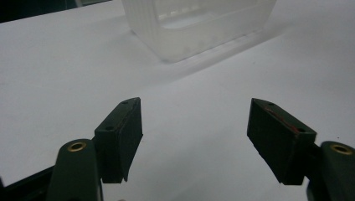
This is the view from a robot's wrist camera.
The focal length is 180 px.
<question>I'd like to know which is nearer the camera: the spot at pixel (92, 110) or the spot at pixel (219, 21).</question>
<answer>The spot at pixel (92, 110) is in front.</answer>
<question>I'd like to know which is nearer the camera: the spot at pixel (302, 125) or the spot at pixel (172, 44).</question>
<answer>The spot at pixel (302, 125) is in front.</answer>
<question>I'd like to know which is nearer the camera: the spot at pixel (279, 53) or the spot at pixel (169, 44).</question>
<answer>The spot at pixel (169, 44) is in front.</answer>
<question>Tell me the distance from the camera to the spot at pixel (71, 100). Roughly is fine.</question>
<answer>Its depth is about 20 cm.</answer>
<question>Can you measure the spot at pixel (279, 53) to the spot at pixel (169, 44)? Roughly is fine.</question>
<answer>Roughly 17 cm in a straight line.</answer>
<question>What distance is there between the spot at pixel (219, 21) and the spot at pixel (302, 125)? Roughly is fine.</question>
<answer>Roughly 20 cm in a straight line.</answer>
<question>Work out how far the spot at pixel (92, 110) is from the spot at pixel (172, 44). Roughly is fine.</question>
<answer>That's roughly 12 cm.</answer>
